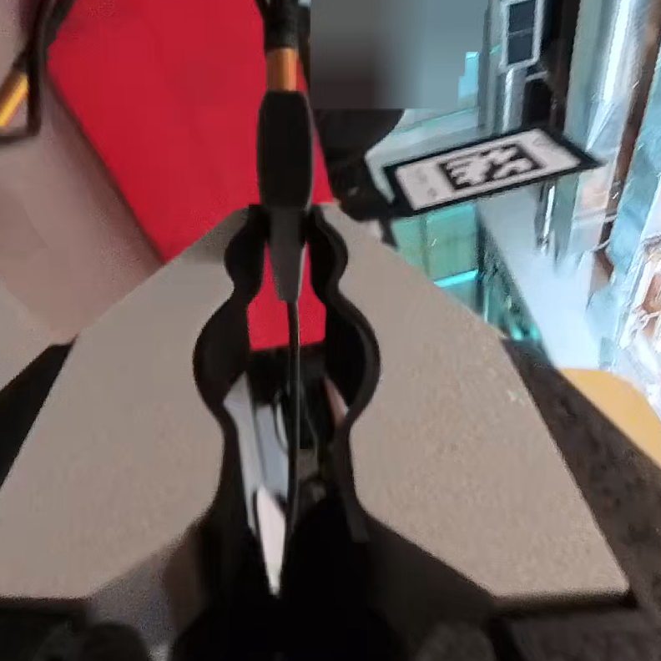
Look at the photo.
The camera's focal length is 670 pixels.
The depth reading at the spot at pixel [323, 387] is 71 cm.
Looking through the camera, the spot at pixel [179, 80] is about 27 cm away.
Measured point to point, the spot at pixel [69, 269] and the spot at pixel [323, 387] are 48 cm apart.
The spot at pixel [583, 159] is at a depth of 106 cm.
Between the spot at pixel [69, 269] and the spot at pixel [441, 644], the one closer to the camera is the spot at pixel [441, 644].
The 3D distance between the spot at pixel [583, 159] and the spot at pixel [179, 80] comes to 92 cm.
